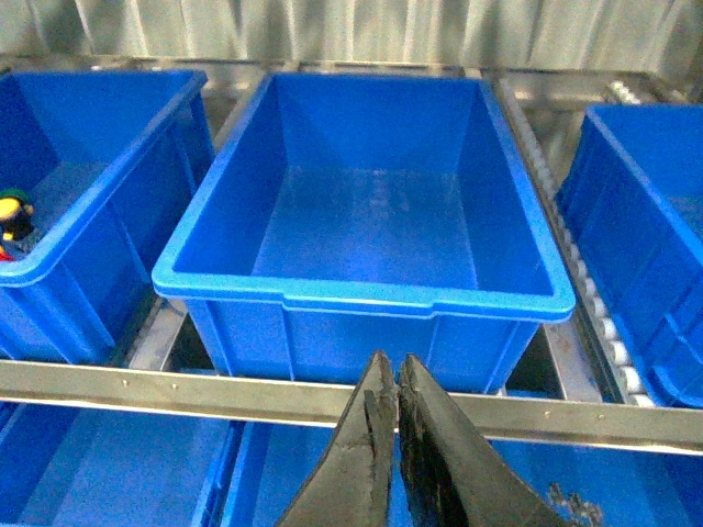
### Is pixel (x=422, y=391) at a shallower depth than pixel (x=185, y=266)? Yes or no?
Yes

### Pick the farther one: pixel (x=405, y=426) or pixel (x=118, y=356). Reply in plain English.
Between pixel (x=405, y=426) and pixel (x=118, y=356), the more distant from the lens is pixel (x=118, y=356).

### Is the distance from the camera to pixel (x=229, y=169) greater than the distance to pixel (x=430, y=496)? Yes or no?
Yes

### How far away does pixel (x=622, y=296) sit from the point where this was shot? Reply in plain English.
The picture puts pixel (x=622, y=296) at a depth of 53.4 cm.

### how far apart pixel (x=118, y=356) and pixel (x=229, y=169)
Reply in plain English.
Pixel (x=118, y=356) and pixel (x=229, y=169) sit about 24.2 cm from each other.

